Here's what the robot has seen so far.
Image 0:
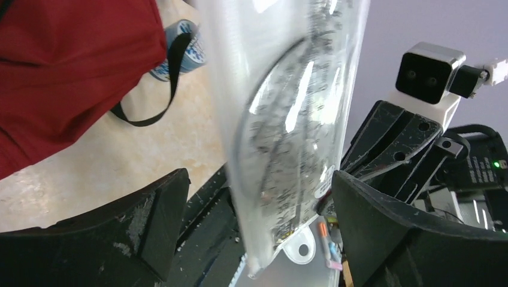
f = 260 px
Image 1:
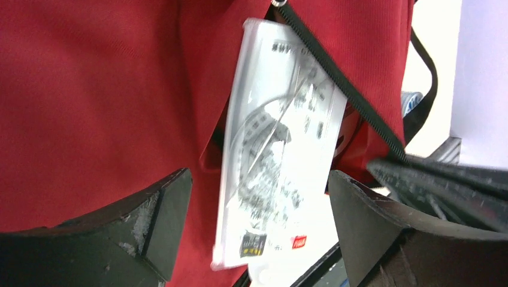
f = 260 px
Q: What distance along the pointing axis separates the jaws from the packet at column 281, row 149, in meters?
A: approx. 0.026 metres
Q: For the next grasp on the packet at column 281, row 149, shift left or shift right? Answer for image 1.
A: right
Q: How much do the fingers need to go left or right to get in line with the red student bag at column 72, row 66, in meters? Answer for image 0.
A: 0.143 metres to the left
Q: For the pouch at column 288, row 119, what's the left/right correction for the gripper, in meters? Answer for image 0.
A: 0.014 metres to the right
